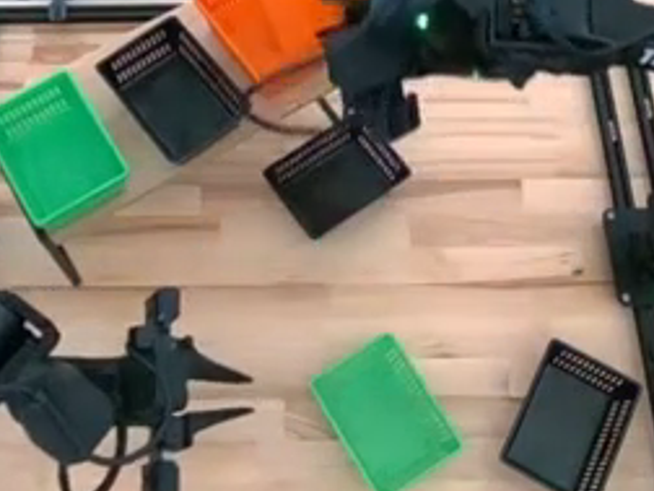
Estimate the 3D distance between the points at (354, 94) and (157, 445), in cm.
34.1
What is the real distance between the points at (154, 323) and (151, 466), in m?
0.12
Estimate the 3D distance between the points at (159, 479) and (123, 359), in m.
0.10
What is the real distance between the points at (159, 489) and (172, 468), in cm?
1.8
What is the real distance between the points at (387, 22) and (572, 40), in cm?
15.8
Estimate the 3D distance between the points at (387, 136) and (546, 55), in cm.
18.0
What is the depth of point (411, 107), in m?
0.76
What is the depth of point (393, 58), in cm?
69.3
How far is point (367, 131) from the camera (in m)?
0.76
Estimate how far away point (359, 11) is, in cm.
73.0
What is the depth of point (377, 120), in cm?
74.3
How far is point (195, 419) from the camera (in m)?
0.71
